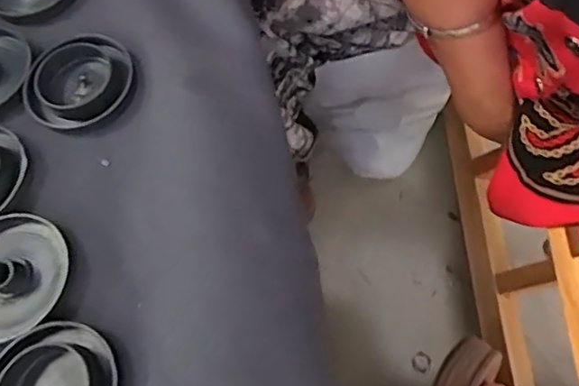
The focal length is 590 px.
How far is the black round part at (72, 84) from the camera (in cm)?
18.4
